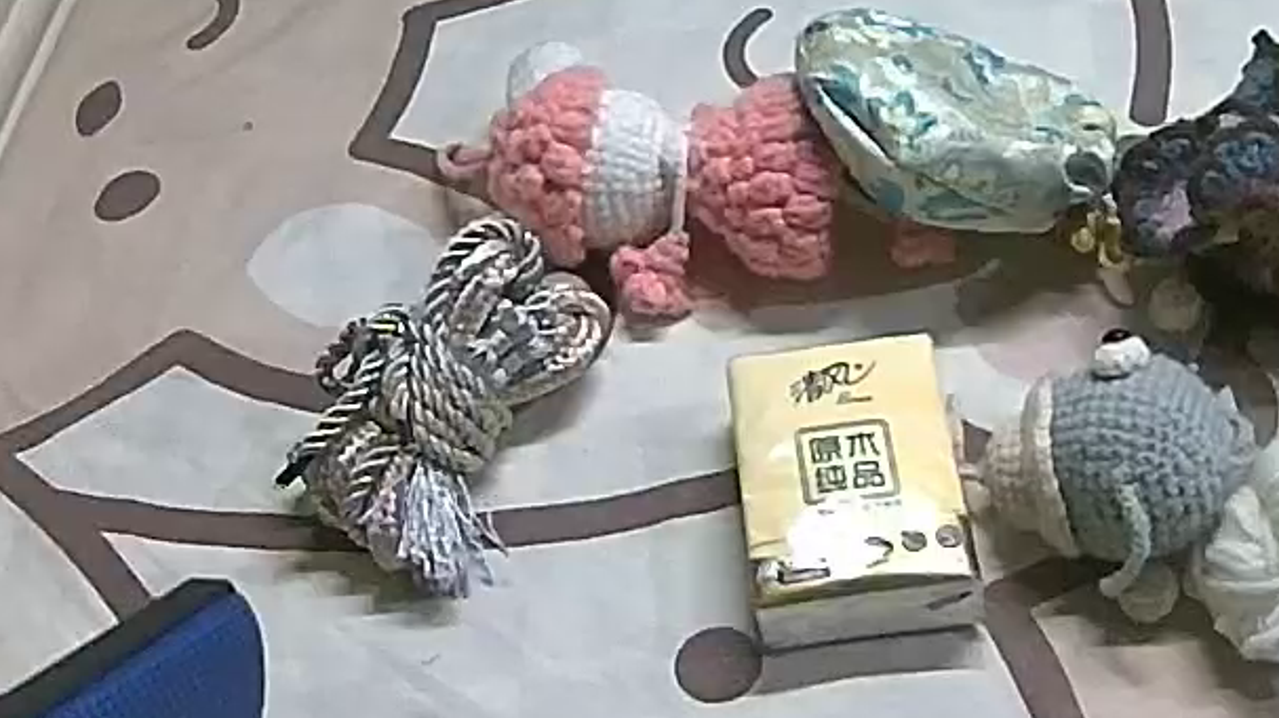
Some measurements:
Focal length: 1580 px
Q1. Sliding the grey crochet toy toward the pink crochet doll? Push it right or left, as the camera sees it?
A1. Left

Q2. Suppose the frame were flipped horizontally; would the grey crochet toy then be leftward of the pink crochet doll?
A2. Yes

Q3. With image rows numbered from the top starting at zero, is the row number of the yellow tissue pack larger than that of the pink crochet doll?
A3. Yes

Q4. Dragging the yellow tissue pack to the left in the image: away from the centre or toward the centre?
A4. Toward the centre

